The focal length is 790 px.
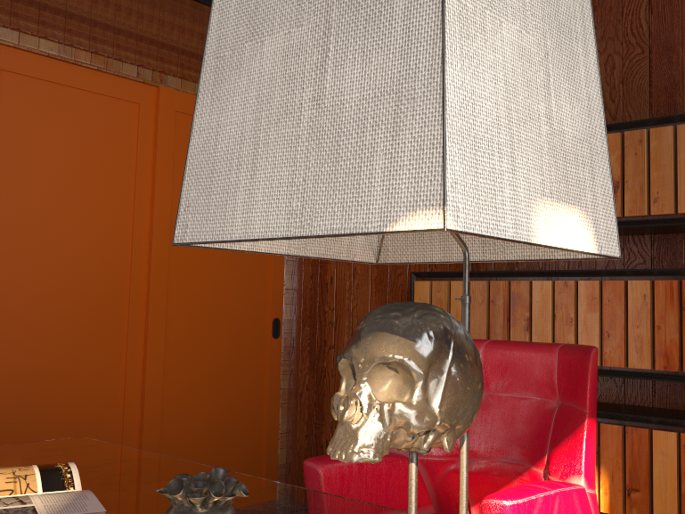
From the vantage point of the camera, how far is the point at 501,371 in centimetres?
229

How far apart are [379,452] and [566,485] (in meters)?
1.24

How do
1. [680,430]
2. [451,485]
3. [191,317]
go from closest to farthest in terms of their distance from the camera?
[451,485] → [680,430] → [191,317]

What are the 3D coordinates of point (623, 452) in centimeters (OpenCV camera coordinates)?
(100, 70, 281)

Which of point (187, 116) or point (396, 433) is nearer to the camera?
point (396, 433)

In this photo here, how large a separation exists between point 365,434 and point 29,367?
290cm

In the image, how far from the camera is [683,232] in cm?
295

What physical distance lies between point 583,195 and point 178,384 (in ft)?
10.8

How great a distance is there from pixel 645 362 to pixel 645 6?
144 centimetres

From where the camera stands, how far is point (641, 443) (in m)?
2.75

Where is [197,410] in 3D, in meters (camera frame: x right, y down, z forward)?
(-0.71, 0.75, 3.89)

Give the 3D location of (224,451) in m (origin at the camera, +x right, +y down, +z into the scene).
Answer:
(-0.59, 0.98, 4.02)

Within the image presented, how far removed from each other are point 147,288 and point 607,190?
3.15 meters

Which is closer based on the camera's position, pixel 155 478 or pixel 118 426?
pixel 155 478

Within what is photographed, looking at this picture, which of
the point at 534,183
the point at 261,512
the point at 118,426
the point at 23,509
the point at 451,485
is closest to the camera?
the point at 534,183

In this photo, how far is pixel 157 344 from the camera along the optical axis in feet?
12.2

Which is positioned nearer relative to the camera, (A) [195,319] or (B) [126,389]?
(B) [126,389]

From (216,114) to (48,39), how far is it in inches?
114

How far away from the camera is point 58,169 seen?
339cm

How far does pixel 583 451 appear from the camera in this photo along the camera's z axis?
6.21 feet

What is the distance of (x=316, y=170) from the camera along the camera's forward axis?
649 millimetres

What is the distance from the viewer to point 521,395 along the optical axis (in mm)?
2252

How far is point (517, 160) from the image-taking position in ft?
2.13
